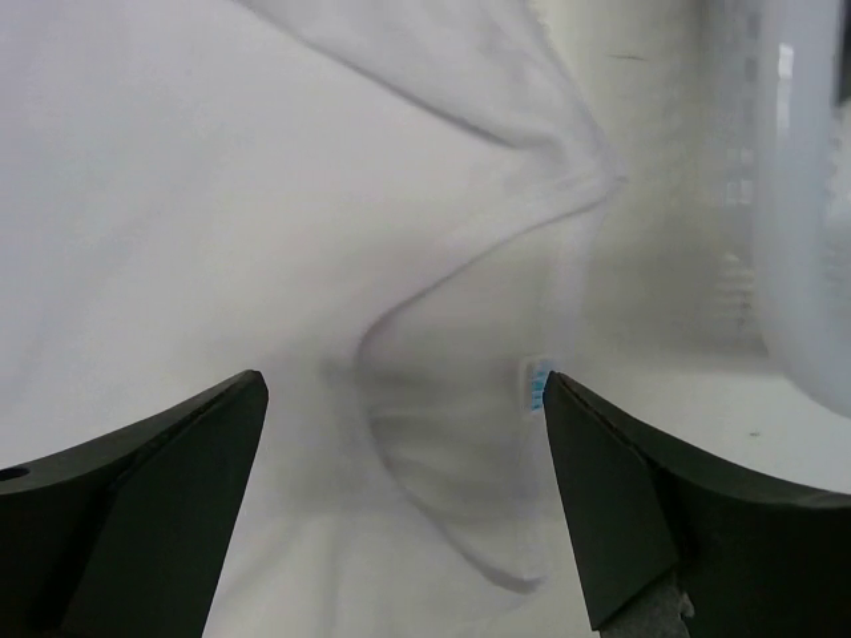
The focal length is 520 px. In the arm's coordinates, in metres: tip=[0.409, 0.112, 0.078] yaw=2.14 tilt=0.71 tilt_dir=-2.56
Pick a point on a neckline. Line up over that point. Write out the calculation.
Neckline: at (440, 398)
Where the gripper would land: (412, 337)
Gap right in the image ≈ 0.012 m
Gap up in the image ≈ -0.027 m
Image right, in the arm's axes = (cos(yaw), sin(yaw)) = (cos(2.14), sin(2.14)) = (-0.539, 0.842)
Image up, in the arm's axes = (-sin(yaw), cos(yaw)) = (-0.842, -0.539)
Move = gap right * image right + gap up * image up = 0.012 * (-0.539, 0.842) + (-0.027) * (-0.842, -0.539) = (0.016, 0.025) m
Goal = tip + move = (0.409, 0.112) + (0.016, 0.025) = (0.425, 0.137) m
Length of the move = sqrt(0.016^2 + 0.025^2) = 0.030 m
Lined up before moving (within 0.02 m)? 0.030 >= 0.02, so no
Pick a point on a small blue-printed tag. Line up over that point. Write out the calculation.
Small blue-printed tag: at (535, 382)
Where the gripper would land: (412, 337)
Gap right in the image ≈ 0.052 m
Gap up in the image ≈ -0.019 m
Image right, in the arm's axes = (cos(yaw), sin(yaw)) = (cos(2.14), sin(2.14)) = (-0.539, 0.842)
Image up, in the arm's axes = (-sin(yaw), cos(yaw)) = (-0.842, -0.539)
Move = gap right * image right + gap up * image up = 0.052 * (-0.539, 0.842) + (-0.019) * (-0.842, -0.539) = (-0.012, 0.054) m
Goal = tip + move = (0.409, 0.112) + (-0.012, 0.054) = (0.397, 0.166) m
Length of the move = sqrt((-0.012)^2 + 0.054^2) = 0.055 m
Lined up before moving (within 0.02 m)? 0.055 >= 0.02, so no
